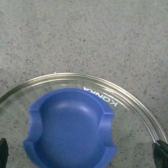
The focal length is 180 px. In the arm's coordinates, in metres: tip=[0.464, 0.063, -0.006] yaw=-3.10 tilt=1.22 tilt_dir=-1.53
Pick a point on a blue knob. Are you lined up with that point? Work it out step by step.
Blue knob: at (69, 134)
Where the gripper would land, going straight down: (76, 150)
Error right in the picture ~ -0.005 m
Error up in the picture ~ 0.010 m
Picture right, in the arm's axes = (cos(yaw), sin(yaw)) = (cos(-3.10), sin(-3.10)) = (-0.999, -0.042)
Picture up, in the arm's axes = (-sin(yaw), cos(yaw)) = (0.042, -0.999)
Move = error right * picture right + error up * picture up = -0.005 * (-0.999, -0.042) + 0.010 * (0.042, -0.999) = (0.005, -0.010) m
Goal = tip + move = (0.464, 0.063) + (0.005, -0.010) = (0.469, 0.053) m
Length of the move = sqrt(0.005**2 + (-0.010)**2) = 0.011 m
Lined up (within 0.02 m)? 0.011 < 0.02, so yes
